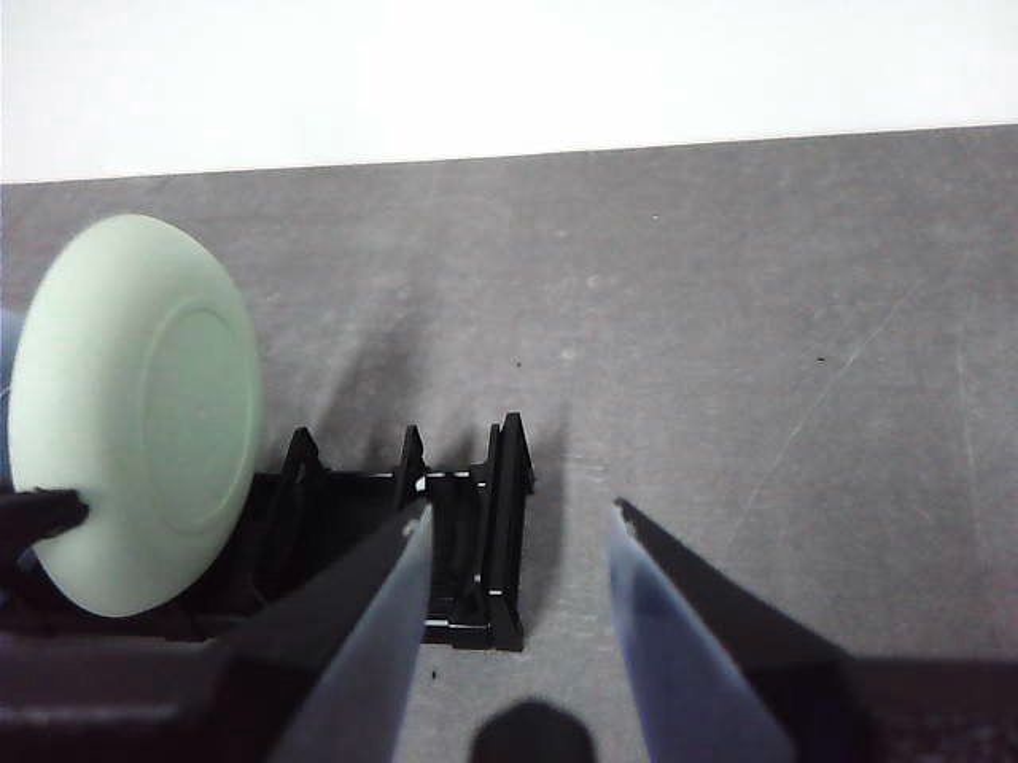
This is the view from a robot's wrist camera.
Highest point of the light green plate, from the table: 22.7cm.
